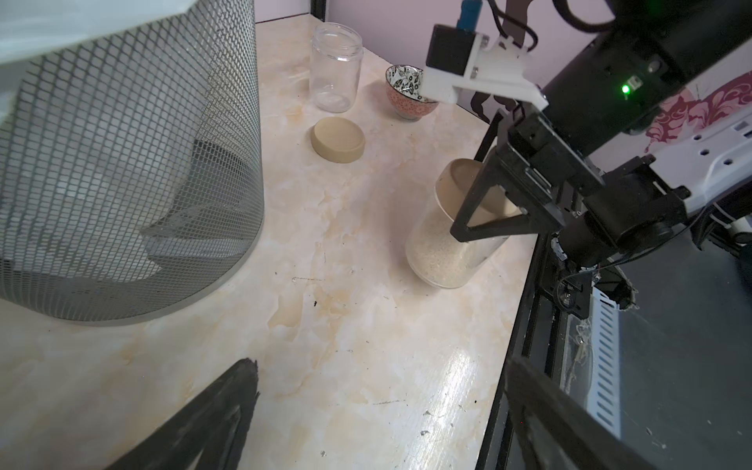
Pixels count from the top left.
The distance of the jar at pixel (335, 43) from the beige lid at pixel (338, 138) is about 15.1cm.
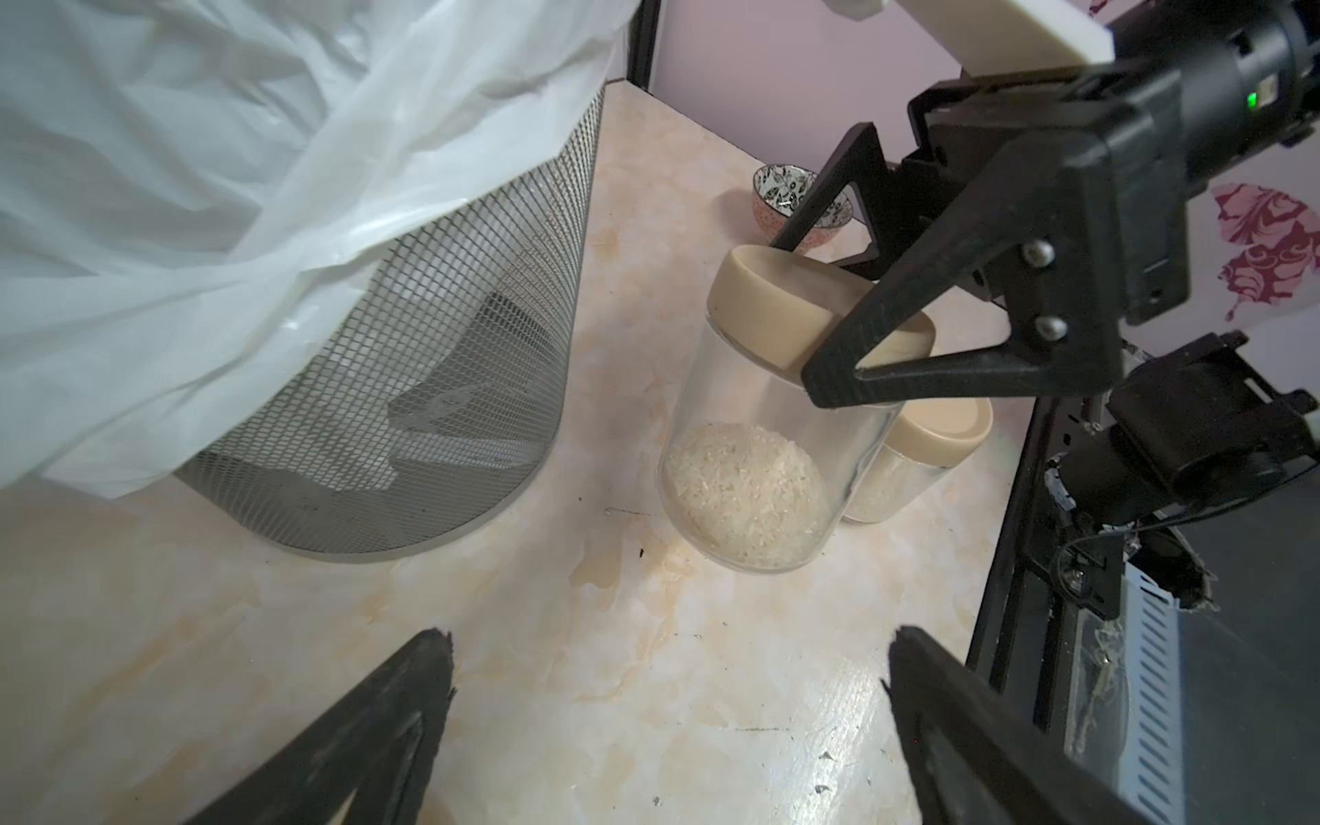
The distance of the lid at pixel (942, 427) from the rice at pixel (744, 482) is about 15.5cm.
